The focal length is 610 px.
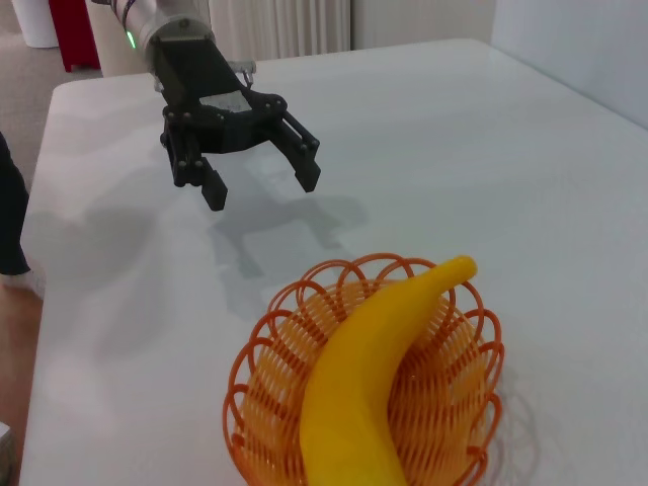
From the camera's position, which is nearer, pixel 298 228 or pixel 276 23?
pixel 298 228

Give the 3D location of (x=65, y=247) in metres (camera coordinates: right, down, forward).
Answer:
(-0.202, 0.003, 0.472)

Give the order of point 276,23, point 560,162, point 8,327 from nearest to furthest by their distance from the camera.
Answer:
point 560,162 < point 8,327 < point 276,23

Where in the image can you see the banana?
(371, 379)

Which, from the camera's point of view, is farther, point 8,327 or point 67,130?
point 8,327

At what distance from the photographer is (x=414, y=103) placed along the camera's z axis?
0.708 meters

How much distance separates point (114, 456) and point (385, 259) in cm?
22.1

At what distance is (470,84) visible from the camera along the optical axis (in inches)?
29.76

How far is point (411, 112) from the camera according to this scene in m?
0.684

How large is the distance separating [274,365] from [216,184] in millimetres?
127

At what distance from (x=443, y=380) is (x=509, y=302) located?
97 mm

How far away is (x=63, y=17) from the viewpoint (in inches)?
94.09

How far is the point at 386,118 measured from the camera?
0.671 meters

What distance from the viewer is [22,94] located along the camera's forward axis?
91.22 inches

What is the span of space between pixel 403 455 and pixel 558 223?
0.258 m

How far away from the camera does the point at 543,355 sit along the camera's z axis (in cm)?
35.8

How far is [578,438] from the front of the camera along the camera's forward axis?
30.8 cm

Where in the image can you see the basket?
(264,354)

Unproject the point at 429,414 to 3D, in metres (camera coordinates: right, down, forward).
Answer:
(0.051, 0.087, 0.315)
